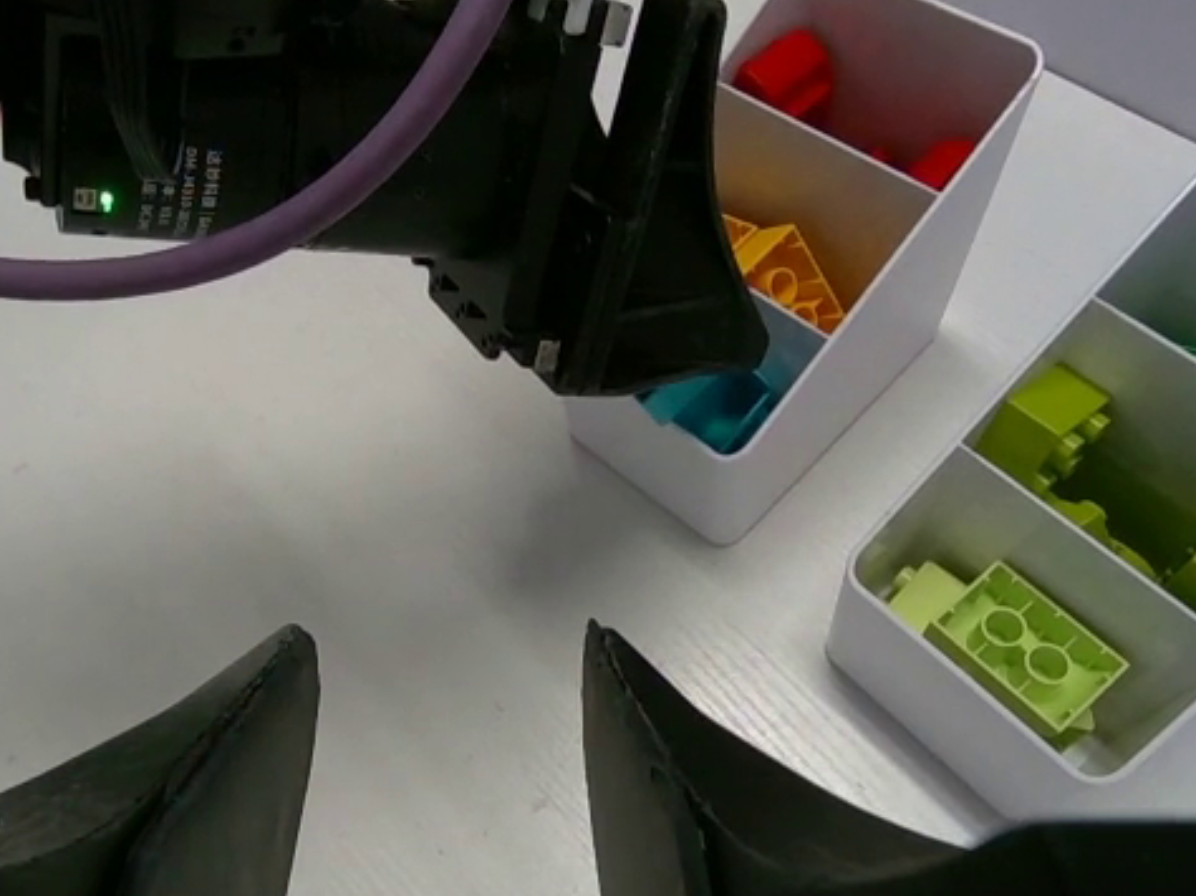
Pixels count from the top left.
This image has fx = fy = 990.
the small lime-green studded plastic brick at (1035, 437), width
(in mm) 36
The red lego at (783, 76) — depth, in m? 0.351
